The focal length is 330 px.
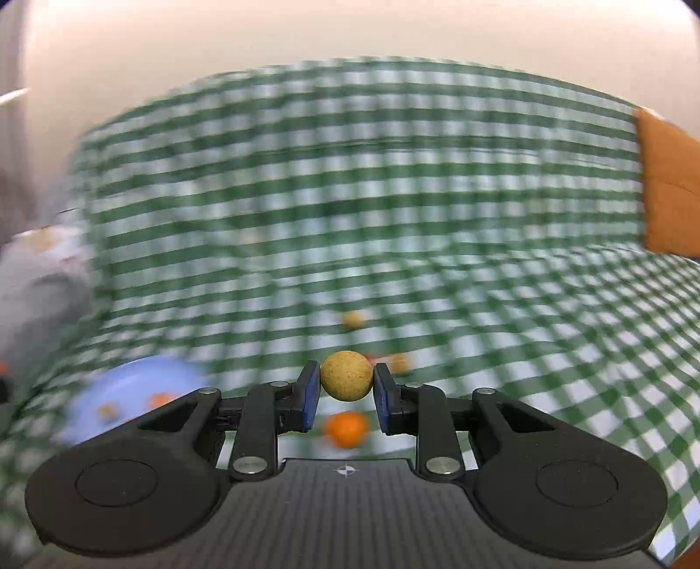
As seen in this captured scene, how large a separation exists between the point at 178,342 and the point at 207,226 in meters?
0.25

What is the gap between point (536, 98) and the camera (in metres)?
0.56

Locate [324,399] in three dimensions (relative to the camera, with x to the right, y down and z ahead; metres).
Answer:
(-0.026, 0.121, 0.358)

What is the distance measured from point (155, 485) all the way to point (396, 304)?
482 mm

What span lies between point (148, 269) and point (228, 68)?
0.52 metres

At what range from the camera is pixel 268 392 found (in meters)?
0.09

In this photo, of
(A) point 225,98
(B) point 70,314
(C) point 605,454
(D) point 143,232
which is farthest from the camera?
(D) point 143,232

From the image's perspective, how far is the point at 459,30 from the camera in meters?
0.59

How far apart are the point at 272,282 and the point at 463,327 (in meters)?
0.34

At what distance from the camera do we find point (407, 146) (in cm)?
58.3

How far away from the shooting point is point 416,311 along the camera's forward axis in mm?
492

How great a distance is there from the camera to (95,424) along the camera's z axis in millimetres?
295

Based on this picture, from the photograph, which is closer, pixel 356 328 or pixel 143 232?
pixel 356 328

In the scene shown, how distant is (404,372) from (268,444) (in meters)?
0.34

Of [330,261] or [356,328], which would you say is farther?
[330,261]

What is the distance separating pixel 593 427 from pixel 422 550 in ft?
1.18

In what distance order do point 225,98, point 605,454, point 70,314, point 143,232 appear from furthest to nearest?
point 143,232 > point 225,98 > point 70,314 > point 605,454

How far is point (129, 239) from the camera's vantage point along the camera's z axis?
57.3 centimetres

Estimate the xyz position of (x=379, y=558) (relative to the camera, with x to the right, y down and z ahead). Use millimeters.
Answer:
(4, 38, 35)

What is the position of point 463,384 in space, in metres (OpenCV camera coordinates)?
(0.135, 0.107, 0.357)

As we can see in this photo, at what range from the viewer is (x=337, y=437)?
294mm

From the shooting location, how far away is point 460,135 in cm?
57.8

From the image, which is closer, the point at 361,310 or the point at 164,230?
the point at 361,310
